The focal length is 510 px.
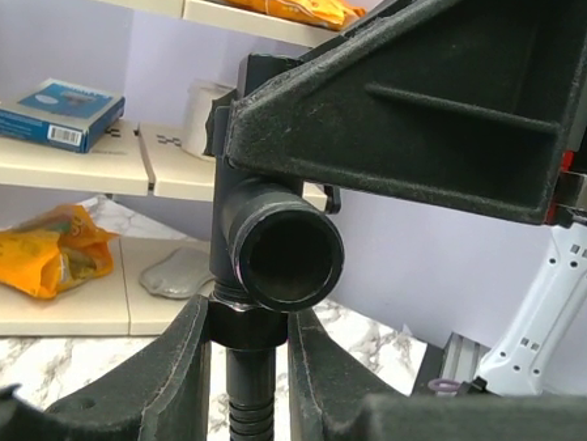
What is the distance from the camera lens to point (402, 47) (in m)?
0.121

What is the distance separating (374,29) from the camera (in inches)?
4.69

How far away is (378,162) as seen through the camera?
12.3 centimetres

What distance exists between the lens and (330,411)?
70 millimetres

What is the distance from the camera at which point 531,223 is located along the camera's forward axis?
0.417ft

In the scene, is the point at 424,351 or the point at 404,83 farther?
the point at 424,351

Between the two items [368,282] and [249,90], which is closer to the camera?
[249,90]

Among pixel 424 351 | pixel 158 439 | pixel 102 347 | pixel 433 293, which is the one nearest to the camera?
pixel 158 439

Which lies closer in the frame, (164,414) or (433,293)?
(164,414)

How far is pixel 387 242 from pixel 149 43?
571 millimetres

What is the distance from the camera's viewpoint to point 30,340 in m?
0.629

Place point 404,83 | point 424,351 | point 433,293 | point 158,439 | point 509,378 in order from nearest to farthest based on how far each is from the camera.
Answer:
point 158,439
point 404,83
point 509,378
point 424,351
point 433,293

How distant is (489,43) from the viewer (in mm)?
127

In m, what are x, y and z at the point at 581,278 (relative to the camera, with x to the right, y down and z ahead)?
(0.270, 0.054, 0.485)

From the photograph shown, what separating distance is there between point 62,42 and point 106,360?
529mm

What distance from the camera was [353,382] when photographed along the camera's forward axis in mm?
86

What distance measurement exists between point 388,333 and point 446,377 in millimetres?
119

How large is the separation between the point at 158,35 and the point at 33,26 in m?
0.232

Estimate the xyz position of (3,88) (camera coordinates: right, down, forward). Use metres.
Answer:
(-0.439, -0.199, 0.760)

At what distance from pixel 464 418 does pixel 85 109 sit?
73.2 centimetres

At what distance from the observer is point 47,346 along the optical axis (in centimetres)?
63.0

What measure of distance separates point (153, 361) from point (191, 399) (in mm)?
11

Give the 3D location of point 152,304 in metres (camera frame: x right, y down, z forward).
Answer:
(-0.202, 0.119, 0.719)
